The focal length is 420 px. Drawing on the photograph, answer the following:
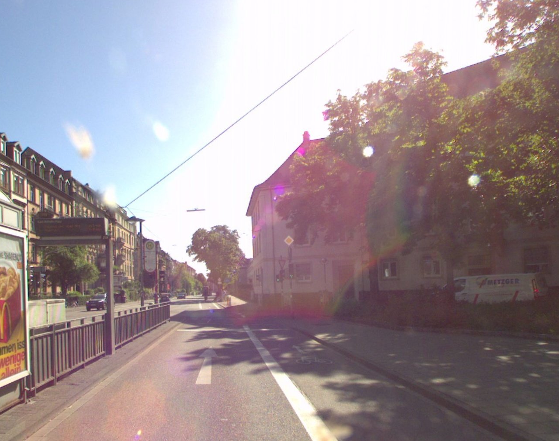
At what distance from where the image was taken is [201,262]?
251ft

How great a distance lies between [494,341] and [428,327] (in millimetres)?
2590

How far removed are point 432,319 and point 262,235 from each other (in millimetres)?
25355

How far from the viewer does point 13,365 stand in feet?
15.2

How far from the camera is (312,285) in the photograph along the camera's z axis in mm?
35398

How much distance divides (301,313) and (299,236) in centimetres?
527

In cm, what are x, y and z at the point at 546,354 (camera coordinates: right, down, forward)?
(483, 247, 816)

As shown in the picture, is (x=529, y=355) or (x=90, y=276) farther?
(x=90, y=276)

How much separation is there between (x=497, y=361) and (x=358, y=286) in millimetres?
26720

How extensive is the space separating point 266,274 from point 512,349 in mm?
28246

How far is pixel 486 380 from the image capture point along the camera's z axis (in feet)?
21.2

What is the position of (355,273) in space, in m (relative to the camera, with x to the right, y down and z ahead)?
(5.95, 4.35, 34.85)

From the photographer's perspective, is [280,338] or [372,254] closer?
[280,338]

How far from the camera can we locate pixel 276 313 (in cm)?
2898

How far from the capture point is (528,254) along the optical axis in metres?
29.1

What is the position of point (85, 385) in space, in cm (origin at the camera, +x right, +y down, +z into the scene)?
(-305, 254, 598)

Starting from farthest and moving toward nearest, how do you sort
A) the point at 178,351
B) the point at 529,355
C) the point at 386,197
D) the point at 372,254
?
the point at 372,254 > the point at 386,197 > the point at 178,351 > the point at 529,355

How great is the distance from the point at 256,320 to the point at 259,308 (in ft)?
39.0

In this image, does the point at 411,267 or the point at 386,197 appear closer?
the point at 386,197

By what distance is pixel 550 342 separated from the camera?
9433 mm

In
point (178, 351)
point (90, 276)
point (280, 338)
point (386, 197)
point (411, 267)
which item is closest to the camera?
point (178, 351)

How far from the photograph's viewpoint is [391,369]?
757 cm

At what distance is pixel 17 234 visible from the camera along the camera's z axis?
5.00 metres
